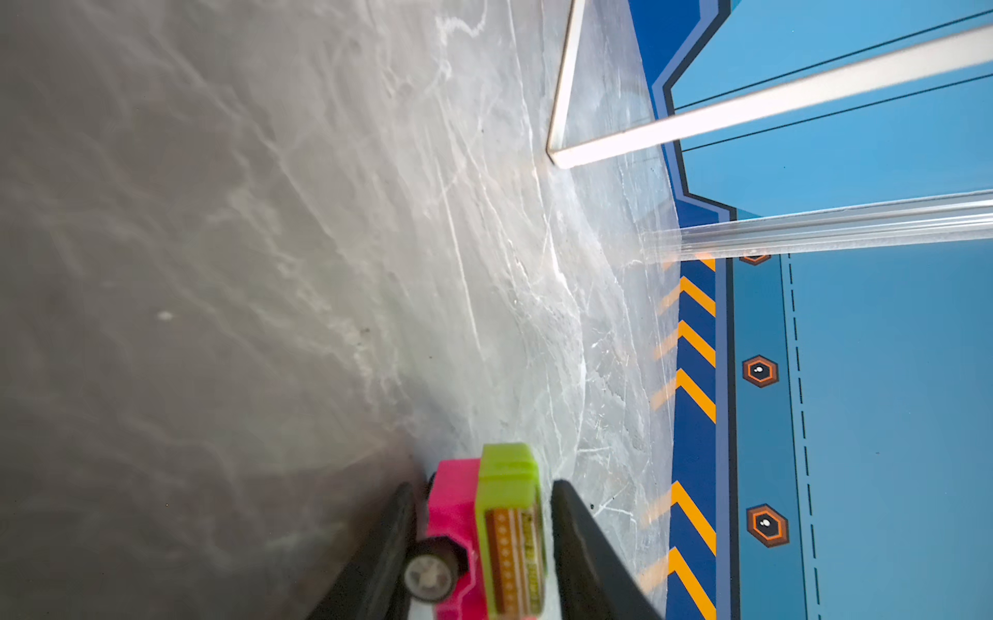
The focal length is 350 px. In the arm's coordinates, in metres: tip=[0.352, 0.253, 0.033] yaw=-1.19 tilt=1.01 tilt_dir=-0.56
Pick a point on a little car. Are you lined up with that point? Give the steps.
Little car: pixel (477, 567)
Spot straight below the gripper: (480, 498)
Offset right in the picture ≈ -0.009 m
Offset up in the picture ≈ -0.009 m
Picture right, in the arm's axes = (cos(yaw), sin(yaw)) = (cos(-1.19), sin(-1.19)) = (0.372, -0.928)
Picture up, in the arm's axes = (-sin(yaw), cos(yaw)) = (0.928, 0.372)
Move = offset right × picture right + offset up × picture up = -0.009 × (0.372, -0.928) + (-0.009) × (0.928, 0.372) = (-0.012, 0.005) m
New position = tip + move = (0.352, 0.253) + (-0.012, 0.005) = (0.340, 0.258) m
Length of the move = √((-0.012)² + 0.005²) = 0.013 m
Lined up (within 0.02 m)? 0.013 < 0.02, so yes
